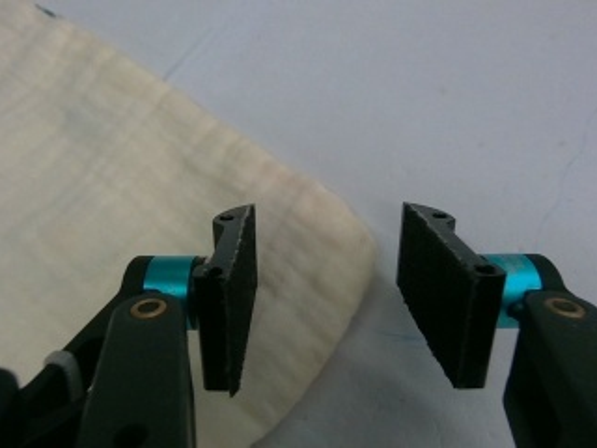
Input: Depth order question: does the spot at pixel (519,288) come after the spot at pixel (579,66) going away from the camera?
Output: no
Input: depth of the spot at pixel (502,348)
Output: The spot at pixel (502,348) sits about 9.2 cm away.
Input: How long would a straight line from the spot at pixel (502,348) to the spot at pixel (474,262) be?
Output: approx 3.4 cm
Input: In terms of distance from the camera, does the spot at pixel (474,262) exceed the spot at pixel (114,58)?
Output: no
